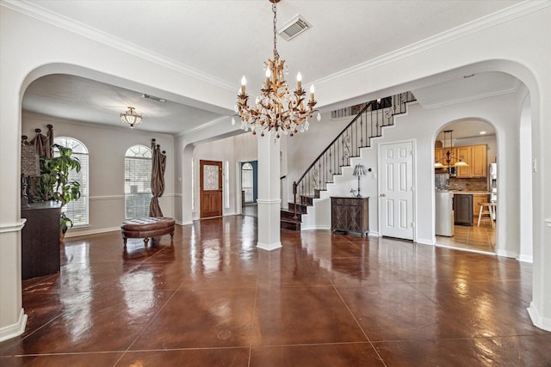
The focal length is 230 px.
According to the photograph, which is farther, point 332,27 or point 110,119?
point 110,119

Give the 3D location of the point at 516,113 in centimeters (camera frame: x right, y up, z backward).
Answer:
(398, 115, -386)

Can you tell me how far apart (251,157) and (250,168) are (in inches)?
153

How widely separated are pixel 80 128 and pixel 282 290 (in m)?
6.35

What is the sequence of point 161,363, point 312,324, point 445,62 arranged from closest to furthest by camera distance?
point 161,363
point 312,324
point 445,62

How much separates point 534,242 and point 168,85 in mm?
4303

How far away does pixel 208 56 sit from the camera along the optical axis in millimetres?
2885

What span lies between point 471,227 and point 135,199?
947cm

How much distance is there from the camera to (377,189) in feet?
17.7

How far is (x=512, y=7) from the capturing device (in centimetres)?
210

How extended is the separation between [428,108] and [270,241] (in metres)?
4.11

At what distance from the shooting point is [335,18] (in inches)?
88.0

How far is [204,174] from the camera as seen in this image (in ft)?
27.8

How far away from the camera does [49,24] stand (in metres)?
2.17

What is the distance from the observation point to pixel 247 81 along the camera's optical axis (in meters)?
3.60

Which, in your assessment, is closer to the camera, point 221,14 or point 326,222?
point 221,14

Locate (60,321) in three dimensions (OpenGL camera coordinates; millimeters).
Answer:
(-1993, -1286, -2162)

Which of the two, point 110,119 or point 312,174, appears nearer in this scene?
point 110,119

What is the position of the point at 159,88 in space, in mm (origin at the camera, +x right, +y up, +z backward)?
(-1460, 1194, -2938)

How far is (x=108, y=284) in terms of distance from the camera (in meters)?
2.97

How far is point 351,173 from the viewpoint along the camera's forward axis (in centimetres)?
591

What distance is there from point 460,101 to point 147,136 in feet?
25.4

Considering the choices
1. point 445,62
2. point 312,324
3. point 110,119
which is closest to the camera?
point 312,324
